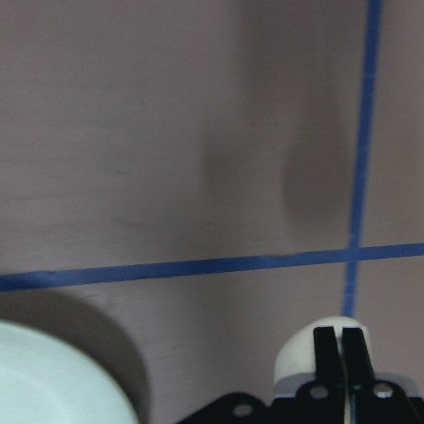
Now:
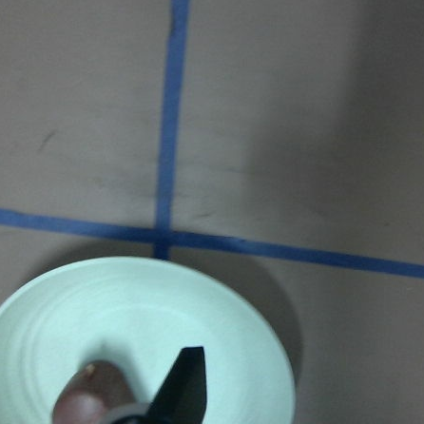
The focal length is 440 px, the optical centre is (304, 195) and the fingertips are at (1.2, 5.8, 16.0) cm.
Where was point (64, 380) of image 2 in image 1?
out of view
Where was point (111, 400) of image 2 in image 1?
out of view
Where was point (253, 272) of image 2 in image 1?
[70, 305]
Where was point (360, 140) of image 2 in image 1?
[160, 141]
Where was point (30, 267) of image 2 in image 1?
out of view
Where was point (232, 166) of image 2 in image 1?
[19, 195]
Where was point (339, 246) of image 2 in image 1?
[163, 256]
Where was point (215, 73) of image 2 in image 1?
out of view
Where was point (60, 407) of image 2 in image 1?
out of view
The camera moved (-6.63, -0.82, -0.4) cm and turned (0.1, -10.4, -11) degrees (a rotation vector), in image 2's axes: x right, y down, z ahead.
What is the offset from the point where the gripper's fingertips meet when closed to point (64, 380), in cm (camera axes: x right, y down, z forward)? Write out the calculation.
Same point in image 1: out of view, so can't triangulate
Estimated depth ~ 29.8 cm
Right of the camera ~ -16.4 cm
Down from the camera ~ 12.6 cm
From the fingertips = (right, down, depth) - fingertips = (-16.4, 12.6, 29.8) - (1.2, 5.8, 16.0) = (-17.6, 6.8, 13.8) cm
If I closed now, would that point be between the fingertips? no
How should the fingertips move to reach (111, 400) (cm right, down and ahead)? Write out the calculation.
Same point in image 1: out of view, so can't triangulate
Estimated depth ~ 27.2 cm
Right of the camera = (x - centre x) * depth / focal length = (111 - 304) * 27.2 / 440 = -11.9 cm
Down from the camera = (y - centre y) * depth / focal length = (400 - 195) * 27.2 / 440 = 12.7 cm
From the fingertips = (right, down, depth) - fingertips = (-11.9, 12.7, 27.2) - (1.2, 5.8, 16.0) = (-13.1, 6.9, 11.2) cm
If I closed now, would that point be between the fingertips? no
